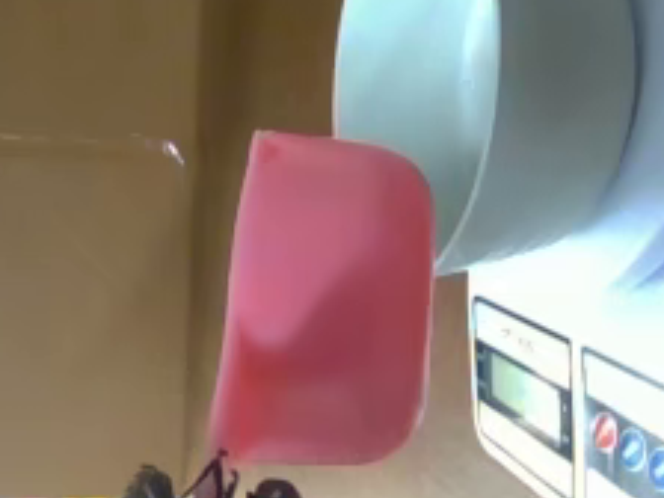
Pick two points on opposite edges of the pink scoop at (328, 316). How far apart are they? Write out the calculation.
Real size ≈ 3.7 cm
Edge pixels: (310, 463), (350, 142)
Size in the image = √((350 − 310)² + (463 − 142)²) = 323 px
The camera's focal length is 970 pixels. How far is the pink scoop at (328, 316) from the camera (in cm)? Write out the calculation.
Depth = focal length × real size / size in the image = 970 × 3.7 / 323 = 11.1 cm
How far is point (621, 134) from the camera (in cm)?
24.3
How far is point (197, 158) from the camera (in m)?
1.097
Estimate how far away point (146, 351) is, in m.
1.104
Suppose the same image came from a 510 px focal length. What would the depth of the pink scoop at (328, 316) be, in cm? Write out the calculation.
Depth = focal length × real size / size in the image = 510 × 3.7 / 323 = 5.8 cm
